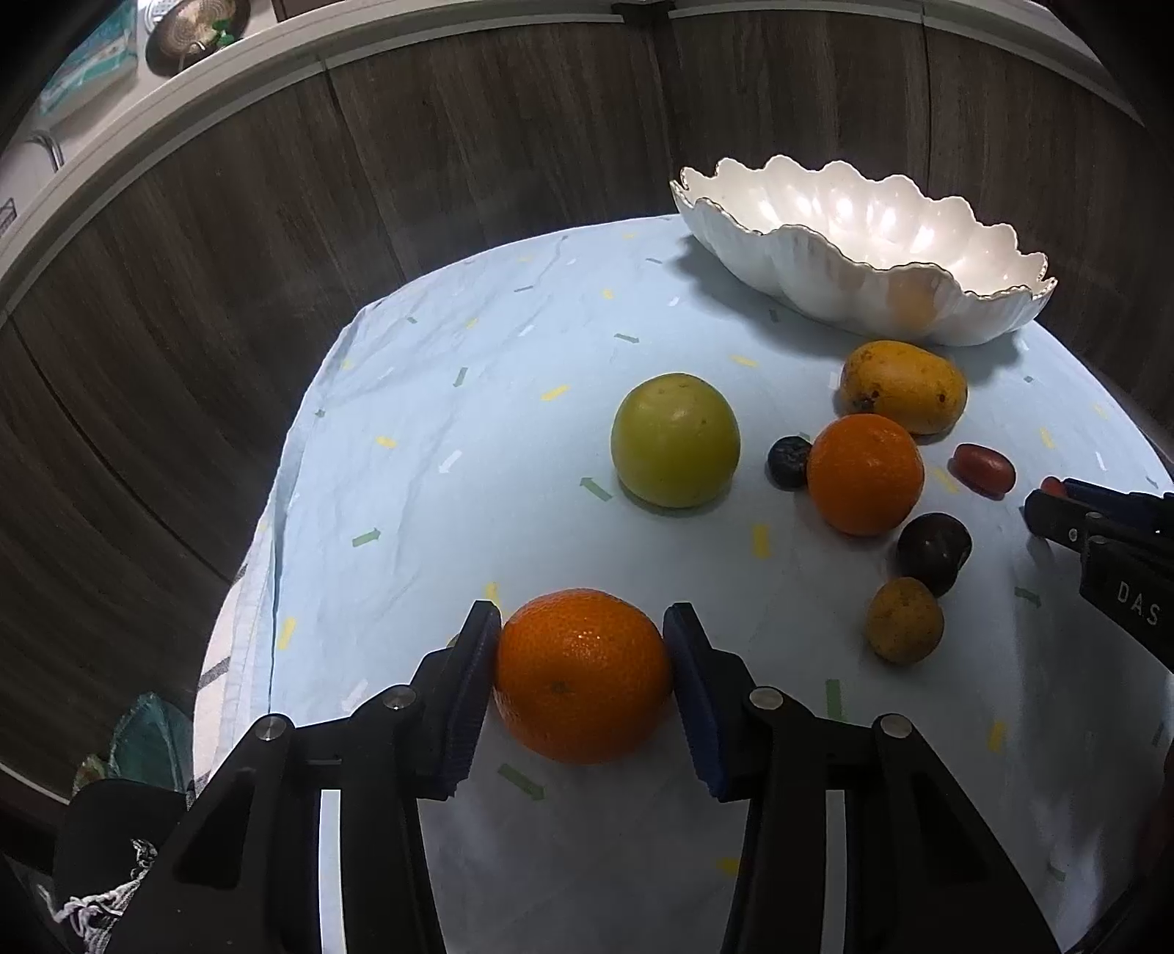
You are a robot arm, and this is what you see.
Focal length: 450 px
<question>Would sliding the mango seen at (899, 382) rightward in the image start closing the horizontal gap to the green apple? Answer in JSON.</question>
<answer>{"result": "no"}</answer>
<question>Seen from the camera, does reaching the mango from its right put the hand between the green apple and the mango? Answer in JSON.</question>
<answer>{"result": "no"}</answer>
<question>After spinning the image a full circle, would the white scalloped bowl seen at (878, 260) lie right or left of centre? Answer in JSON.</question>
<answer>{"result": "right"}</answer>
